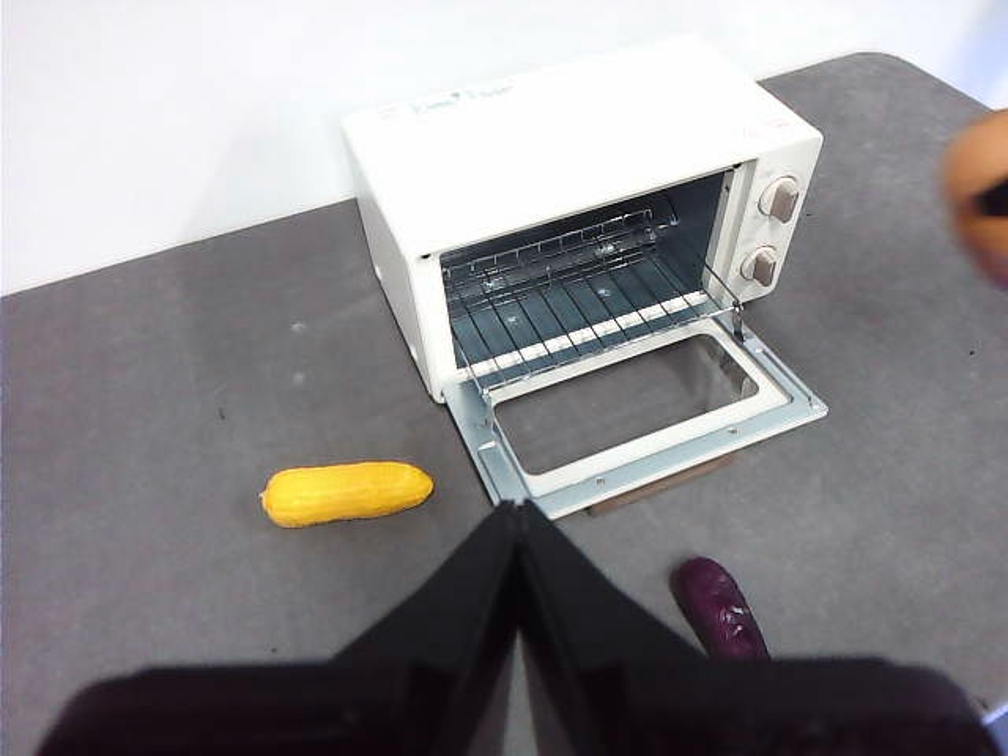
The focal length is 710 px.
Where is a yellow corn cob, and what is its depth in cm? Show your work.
Location: (303, 496)
Edges: (262, 502), (430, 479)
Size in the image = sqrt((430 - 262)^2 + (502 - 479)^2) = 170 px
Physical size: about 13.4 cm
Depth = focal length * physical size / size in the image = 710 * 13.4 / 170 = 56.0 cm
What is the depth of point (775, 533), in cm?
58.1
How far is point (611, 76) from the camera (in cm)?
64.9
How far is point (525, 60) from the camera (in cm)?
86.9
